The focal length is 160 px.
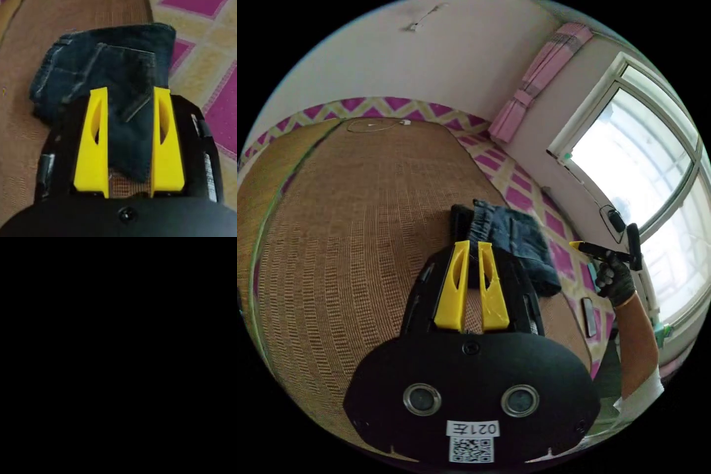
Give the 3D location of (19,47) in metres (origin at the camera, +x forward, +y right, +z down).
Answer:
(0.802, -0.594, -0.390)

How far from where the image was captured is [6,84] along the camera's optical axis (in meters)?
0.75

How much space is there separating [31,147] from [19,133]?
0.334 ft

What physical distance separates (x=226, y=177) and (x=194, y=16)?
46.9 centimetres

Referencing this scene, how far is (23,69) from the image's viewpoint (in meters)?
0.71

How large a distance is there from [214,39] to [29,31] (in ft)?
3.23

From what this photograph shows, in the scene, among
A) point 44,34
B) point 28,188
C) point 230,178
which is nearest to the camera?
point 230,178

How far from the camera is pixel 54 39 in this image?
0.67 metres

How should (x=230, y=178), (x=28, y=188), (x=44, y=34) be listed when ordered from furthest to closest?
(x=44, y=34)
(x=28, y=188)
(x=230, y=178)

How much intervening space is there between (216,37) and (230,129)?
0.27m

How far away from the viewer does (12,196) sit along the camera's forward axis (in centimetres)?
53.8

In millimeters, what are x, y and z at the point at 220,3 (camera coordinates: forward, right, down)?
(380, 341, -374)

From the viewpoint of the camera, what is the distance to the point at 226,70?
0.34m

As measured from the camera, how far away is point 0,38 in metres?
1.02

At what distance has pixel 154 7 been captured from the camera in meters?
0.48

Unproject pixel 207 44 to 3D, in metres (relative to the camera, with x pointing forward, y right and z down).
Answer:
(0.377, 0.248, -0.198)

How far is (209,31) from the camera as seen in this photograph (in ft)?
1.25

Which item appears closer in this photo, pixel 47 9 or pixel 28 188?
pixel 28 188

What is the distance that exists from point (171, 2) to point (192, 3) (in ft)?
0.26

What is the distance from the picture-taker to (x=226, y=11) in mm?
367

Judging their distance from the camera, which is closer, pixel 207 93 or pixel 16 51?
pixel 207 93

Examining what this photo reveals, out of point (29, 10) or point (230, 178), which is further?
point (29, 10)

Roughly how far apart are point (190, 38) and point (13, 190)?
824 mm
